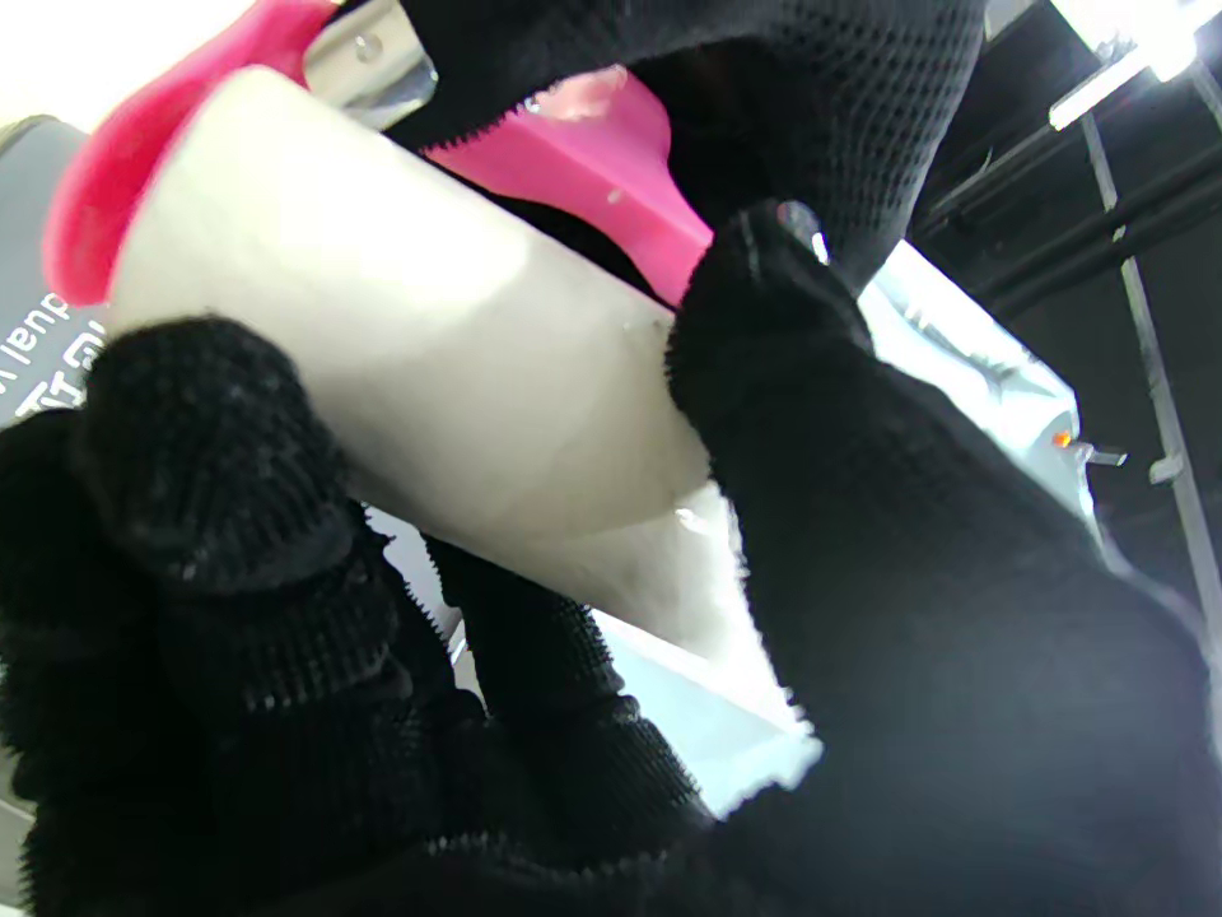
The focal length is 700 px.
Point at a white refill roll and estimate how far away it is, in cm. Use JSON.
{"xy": [471, 345], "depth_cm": 9.5}
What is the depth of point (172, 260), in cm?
8.8
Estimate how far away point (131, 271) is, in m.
0.09
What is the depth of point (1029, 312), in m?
3.33
